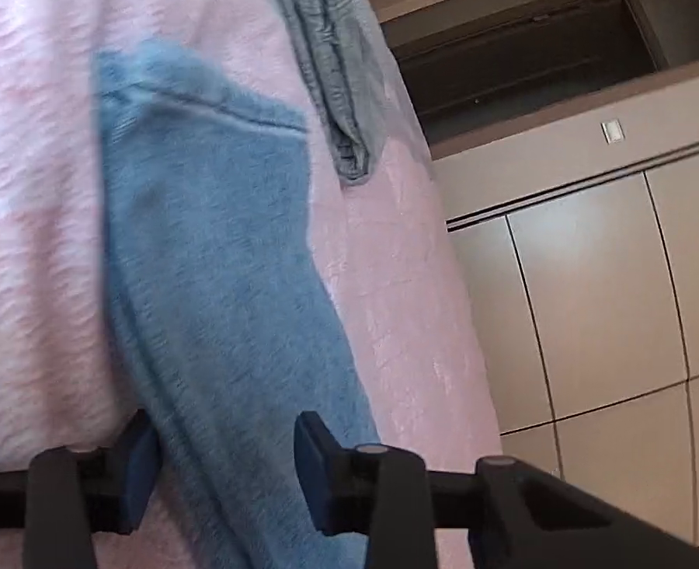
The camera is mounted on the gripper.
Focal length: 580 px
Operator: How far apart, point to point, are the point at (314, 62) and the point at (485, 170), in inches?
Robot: 74.1 in
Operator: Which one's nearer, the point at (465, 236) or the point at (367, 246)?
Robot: the point at (367, 246)
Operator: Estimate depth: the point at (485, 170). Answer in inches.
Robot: 87.4 in
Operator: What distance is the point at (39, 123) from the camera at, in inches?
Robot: 4.2 in
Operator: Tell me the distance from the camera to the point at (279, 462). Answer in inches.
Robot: 7.1 in
